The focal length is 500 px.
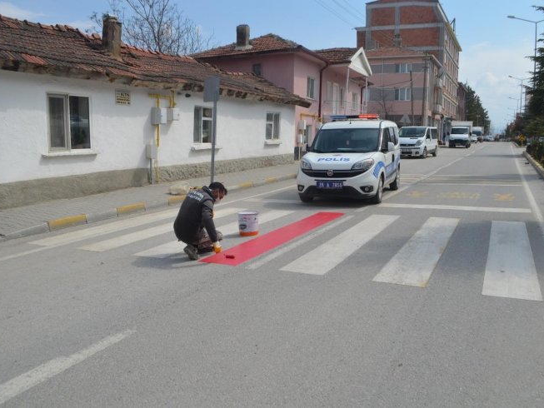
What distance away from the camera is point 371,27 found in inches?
2929

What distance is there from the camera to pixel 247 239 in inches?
314

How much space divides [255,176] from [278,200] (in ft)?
17.7

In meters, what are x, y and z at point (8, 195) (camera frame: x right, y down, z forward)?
(-5.49, -0.18, 10.53)

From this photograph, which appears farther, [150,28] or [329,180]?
[150,28]

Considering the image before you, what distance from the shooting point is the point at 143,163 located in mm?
14540

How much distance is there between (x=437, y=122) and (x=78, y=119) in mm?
69803

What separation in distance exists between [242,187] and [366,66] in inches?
872

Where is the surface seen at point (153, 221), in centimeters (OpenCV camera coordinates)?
(-231, 35, 980)

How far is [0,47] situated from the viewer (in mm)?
10294

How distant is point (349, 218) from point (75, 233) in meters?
5.07

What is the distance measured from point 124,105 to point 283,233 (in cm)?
748

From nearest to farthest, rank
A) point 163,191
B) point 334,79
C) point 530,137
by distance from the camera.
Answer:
point 163,191 < point 334,79 < point 530,137

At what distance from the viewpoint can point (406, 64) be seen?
61269mm

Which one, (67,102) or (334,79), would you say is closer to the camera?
(67,102)

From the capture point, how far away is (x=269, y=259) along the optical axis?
21.8ft

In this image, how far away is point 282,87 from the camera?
26.4 m

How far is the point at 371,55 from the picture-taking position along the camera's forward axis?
62.6 metres

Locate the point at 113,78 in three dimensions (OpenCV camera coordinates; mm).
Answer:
(-4017, -3184, 12750)

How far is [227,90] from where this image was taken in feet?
57.9

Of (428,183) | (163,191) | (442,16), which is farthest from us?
(442,16)

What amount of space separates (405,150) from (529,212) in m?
21.7

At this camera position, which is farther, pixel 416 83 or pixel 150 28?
pixel 416 83
